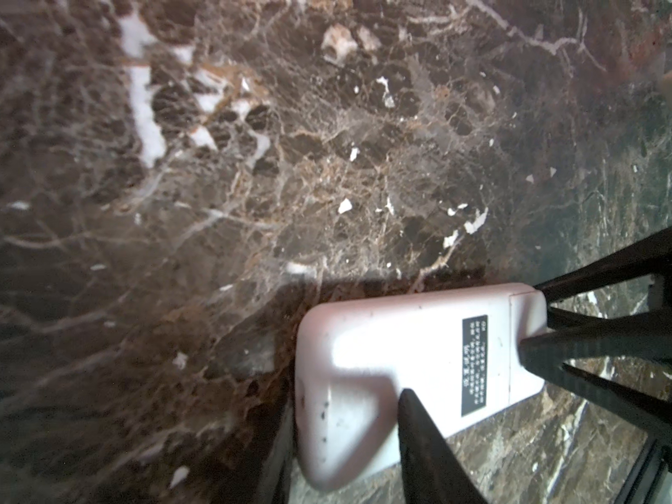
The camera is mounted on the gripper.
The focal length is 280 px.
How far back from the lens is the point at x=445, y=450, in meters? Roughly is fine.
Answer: 0.07
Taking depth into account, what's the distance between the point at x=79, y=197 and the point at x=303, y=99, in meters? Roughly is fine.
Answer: 0.07
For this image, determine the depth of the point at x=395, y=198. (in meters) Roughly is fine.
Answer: 0.12
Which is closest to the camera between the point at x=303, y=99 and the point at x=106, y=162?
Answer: point at x=106, y=162
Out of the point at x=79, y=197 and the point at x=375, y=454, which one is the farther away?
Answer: point at x=375, y=454
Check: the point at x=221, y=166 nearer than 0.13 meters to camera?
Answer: yes
